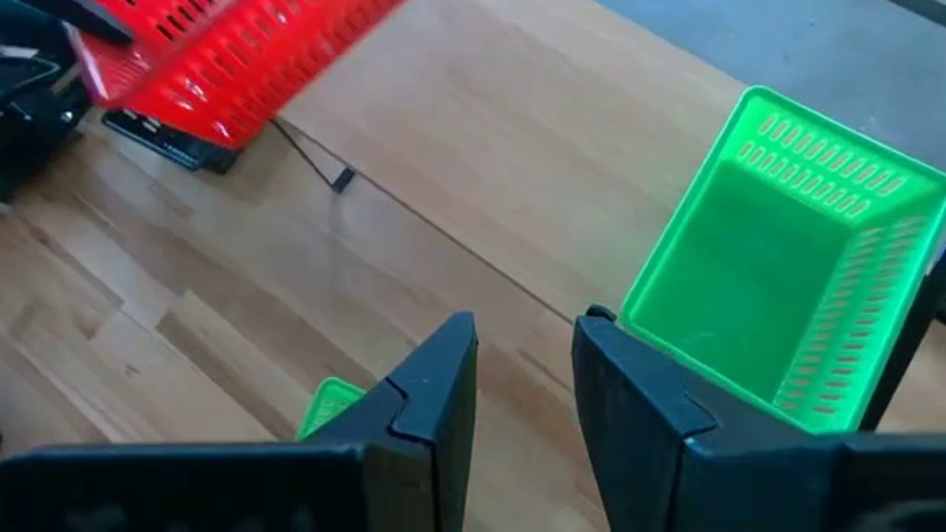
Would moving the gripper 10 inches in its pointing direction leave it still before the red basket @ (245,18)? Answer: no
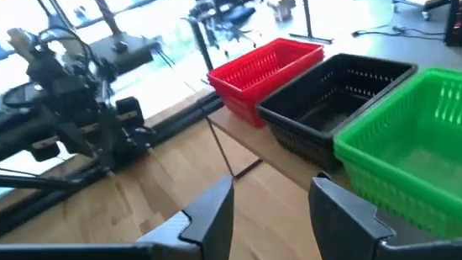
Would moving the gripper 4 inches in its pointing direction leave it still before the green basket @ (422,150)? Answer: yes
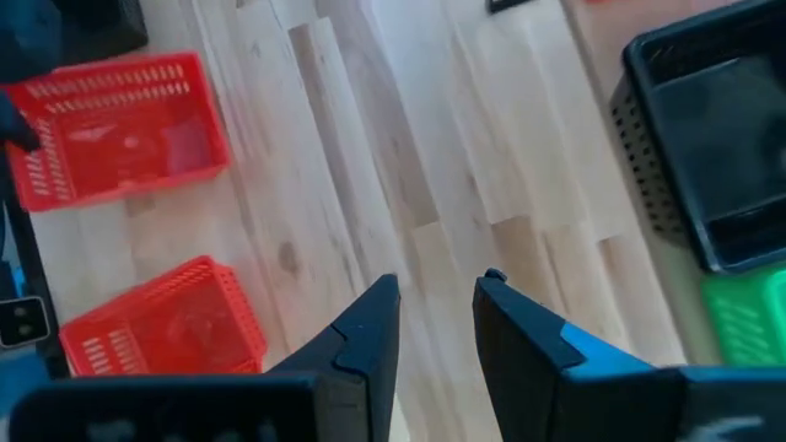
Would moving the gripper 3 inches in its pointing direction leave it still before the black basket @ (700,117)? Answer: yes
